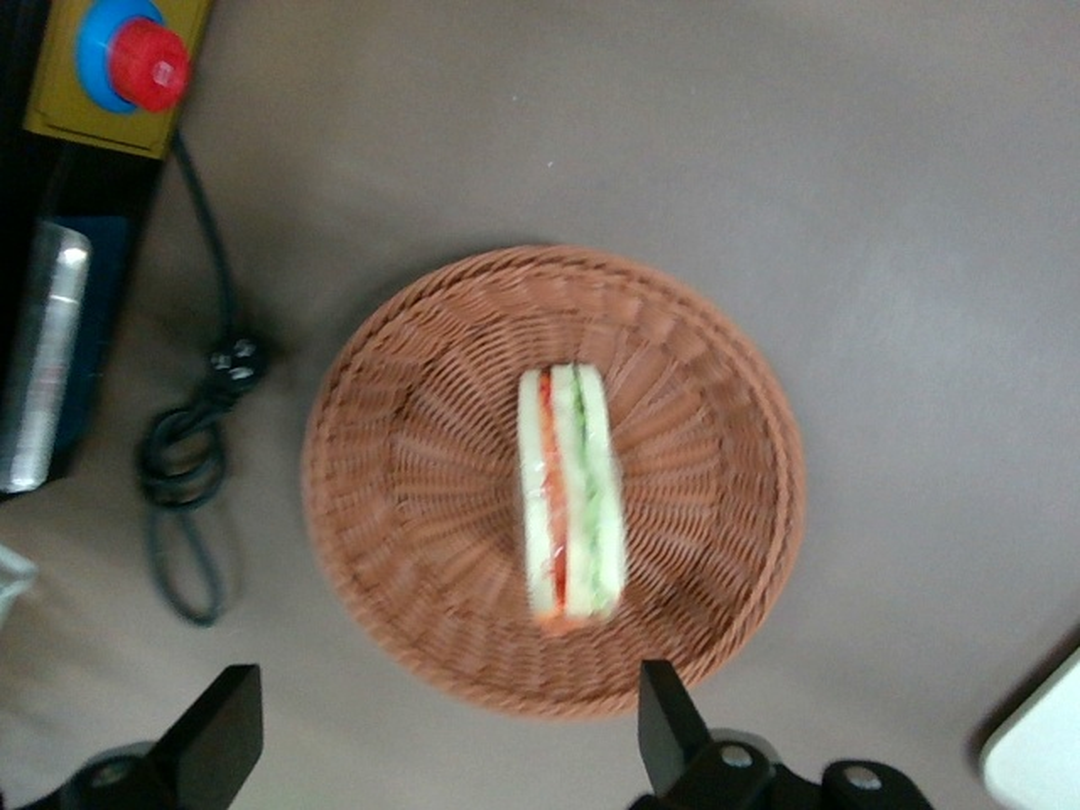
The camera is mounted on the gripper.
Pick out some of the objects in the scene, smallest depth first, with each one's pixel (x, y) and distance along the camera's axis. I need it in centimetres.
1. yellow emergency stop box: [59, 107], 30.6 cm
2. wrapped sandwich: [574, 532], 33.0 cm
3. black metal device: [102, 194], 35.9 cm
4. brown wicker basket: [410, 485], 43.1 cm
5. coiled black cable: [181, 459], 44.8 cm

